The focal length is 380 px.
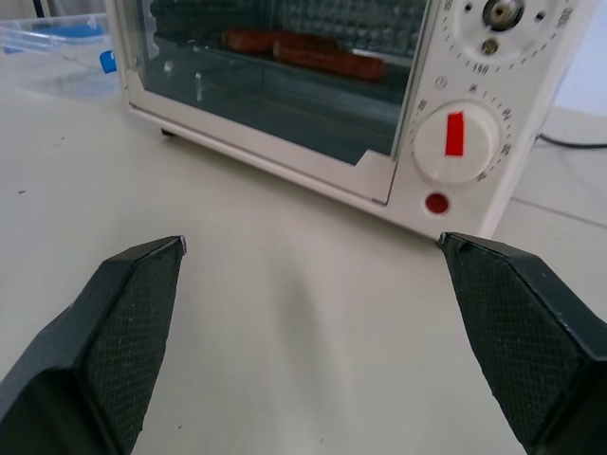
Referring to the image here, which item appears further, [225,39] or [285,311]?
[225,39]

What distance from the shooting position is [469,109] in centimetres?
19.2

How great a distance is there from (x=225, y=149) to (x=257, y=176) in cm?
4.6

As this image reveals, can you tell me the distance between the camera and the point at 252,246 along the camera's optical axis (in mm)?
247

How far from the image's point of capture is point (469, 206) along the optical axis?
210 millimetres

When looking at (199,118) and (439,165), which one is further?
(199,118)

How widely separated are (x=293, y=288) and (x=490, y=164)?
12.5cm

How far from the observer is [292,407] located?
15.6 centimetres

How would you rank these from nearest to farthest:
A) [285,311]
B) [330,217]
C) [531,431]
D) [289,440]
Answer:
[531,431] < [289,440] < [285,311] < [330,217]

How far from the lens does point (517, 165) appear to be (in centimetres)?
19.3

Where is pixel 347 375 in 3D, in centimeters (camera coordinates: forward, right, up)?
(16.9, 2.2, -6.7)

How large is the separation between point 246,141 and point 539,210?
0.23 metres

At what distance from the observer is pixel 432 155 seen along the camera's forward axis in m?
0.21

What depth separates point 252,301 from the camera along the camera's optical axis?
0.20 m

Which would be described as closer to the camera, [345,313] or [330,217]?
[345,313]

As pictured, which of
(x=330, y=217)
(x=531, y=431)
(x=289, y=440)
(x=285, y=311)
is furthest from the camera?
(x=330, y=217)

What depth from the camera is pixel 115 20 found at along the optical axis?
0.985 ft

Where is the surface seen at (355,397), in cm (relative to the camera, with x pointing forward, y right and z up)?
(16.0, 2.4, -7.3)

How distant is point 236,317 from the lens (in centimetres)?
19.6

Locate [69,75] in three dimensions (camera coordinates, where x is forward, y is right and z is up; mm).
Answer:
(515, -319, 212)

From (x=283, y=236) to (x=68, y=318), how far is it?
0.20 metres

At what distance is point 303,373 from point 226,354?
3.8cm

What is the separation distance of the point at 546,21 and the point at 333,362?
181mm
